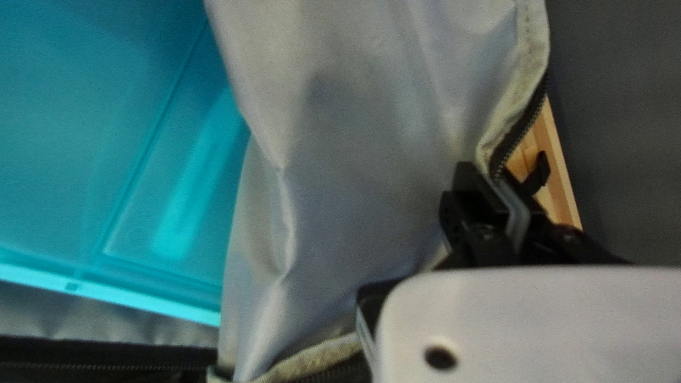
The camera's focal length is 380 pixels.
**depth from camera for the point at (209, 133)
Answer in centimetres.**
Approx. 17.0cm.

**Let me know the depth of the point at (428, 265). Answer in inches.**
Approx. 6.4in.

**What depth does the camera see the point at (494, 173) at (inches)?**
Approx. 5.5in.

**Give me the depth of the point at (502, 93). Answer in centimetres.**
Approx. 15.6cm.

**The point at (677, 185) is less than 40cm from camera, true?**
No.

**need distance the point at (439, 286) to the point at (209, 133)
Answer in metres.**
Approx. 0.129m.

